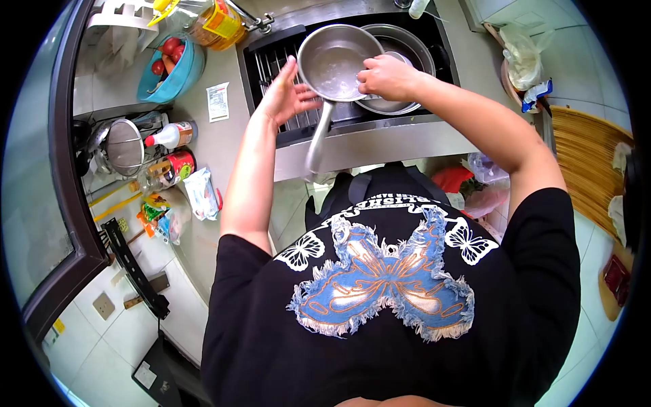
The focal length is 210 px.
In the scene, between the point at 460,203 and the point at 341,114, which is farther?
the point at 341,114

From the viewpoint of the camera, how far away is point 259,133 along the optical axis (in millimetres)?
354

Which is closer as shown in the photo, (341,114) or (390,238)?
(390,238)

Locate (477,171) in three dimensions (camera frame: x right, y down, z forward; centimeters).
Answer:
(56.0, -10.6, 59.3)

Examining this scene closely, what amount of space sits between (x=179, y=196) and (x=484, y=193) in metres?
1.53

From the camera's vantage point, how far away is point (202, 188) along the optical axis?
646 millimetres

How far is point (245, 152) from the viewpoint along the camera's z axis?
1.157ft

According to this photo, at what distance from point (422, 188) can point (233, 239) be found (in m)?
0.36

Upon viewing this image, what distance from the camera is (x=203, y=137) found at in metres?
0.66

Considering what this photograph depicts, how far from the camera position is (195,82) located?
0.55 meters

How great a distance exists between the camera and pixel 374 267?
0.20 metres

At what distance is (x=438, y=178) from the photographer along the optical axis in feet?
3.47

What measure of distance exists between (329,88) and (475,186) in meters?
0.95

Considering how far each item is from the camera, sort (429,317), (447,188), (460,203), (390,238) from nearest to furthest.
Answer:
(429,317) < (390,238) < (460,203) < (447,188)

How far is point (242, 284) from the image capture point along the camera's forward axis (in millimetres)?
226

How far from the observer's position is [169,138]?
20.11 inches

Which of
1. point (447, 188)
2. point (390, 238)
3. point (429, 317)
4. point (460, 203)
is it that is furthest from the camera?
point (447, 188)

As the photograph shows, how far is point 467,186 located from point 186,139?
134.4 centimetres

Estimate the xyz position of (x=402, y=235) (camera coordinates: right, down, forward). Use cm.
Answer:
(8.5, 3.6, 20.7)

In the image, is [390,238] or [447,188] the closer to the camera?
[390,238]

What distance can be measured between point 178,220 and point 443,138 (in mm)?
987

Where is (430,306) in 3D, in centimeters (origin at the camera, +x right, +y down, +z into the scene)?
(9.9, 9.5, 15.2)

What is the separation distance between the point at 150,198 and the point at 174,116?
34.2 cm
